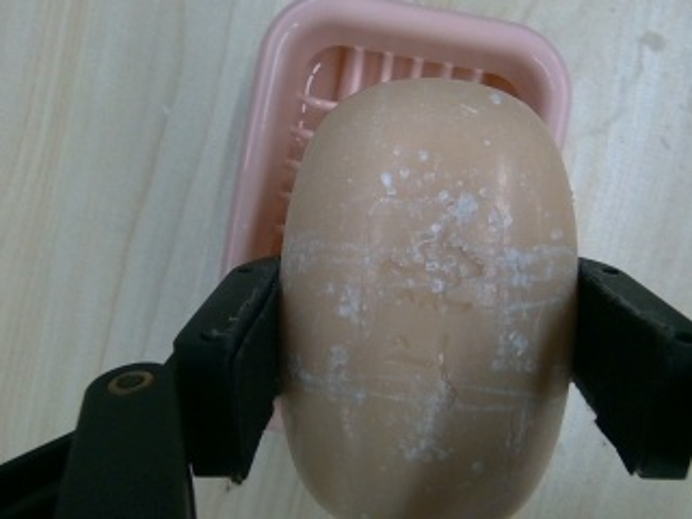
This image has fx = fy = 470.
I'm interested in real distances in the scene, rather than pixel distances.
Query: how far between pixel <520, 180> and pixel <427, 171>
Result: 1.6 cm
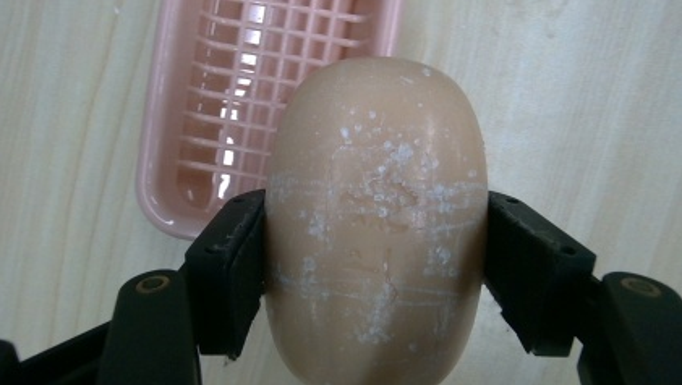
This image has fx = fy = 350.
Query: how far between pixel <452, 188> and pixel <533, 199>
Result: 9.9 cm
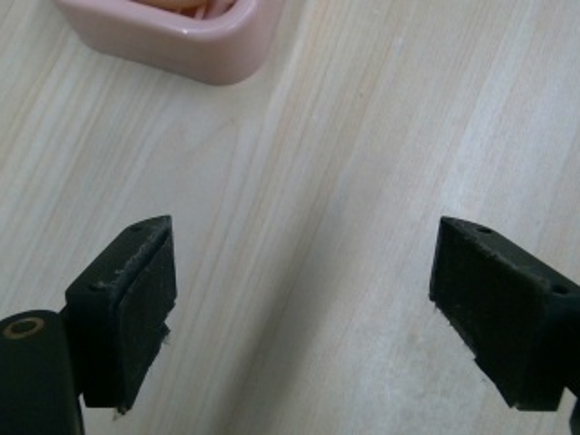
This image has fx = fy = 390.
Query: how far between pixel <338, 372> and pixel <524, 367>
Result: 9.0 cm
